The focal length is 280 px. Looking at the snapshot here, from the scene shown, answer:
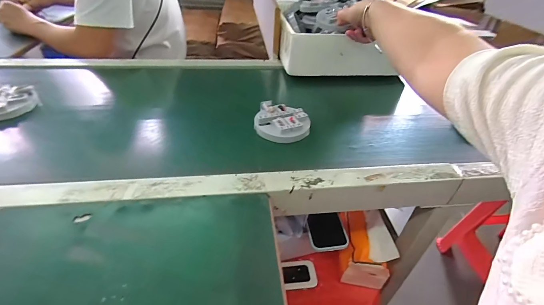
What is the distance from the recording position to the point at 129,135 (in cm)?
123.8

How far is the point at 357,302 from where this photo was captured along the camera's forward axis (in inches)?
23.03

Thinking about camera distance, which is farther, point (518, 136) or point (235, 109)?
point (235, 109)

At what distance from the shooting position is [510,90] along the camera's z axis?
268mm

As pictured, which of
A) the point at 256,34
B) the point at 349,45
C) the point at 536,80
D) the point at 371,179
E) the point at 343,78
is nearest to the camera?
the point at 536,80

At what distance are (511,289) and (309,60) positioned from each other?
0.567 meters

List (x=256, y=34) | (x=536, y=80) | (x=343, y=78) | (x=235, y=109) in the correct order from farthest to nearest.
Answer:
(x=256, y=34) > (x=235, y=109) > (x=343, y=78) > (x=536, y=80)

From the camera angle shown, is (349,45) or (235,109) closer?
(349,45)

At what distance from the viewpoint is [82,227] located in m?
0.339

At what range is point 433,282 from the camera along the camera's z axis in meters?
1.184

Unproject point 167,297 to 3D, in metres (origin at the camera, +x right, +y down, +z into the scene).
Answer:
(-0.109, 0.151, 0.295)

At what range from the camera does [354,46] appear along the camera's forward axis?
651 millimetres

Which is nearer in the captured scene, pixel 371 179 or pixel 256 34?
pixel 371 179

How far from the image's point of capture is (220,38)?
2185 millimetres

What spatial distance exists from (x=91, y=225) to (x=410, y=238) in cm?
54.1

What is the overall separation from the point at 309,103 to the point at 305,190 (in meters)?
0.399

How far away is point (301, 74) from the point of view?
69.5cm

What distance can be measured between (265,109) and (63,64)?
0.545 m

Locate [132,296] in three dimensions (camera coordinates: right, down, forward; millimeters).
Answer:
(-142, 148, 289)

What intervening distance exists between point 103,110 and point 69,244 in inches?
38.38

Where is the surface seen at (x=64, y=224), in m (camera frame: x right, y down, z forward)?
(-0.253, 0.088, 0.344)

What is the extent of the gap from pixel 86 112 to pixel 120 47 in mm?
460

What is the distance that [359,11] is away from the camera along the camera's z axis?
1.962 ft
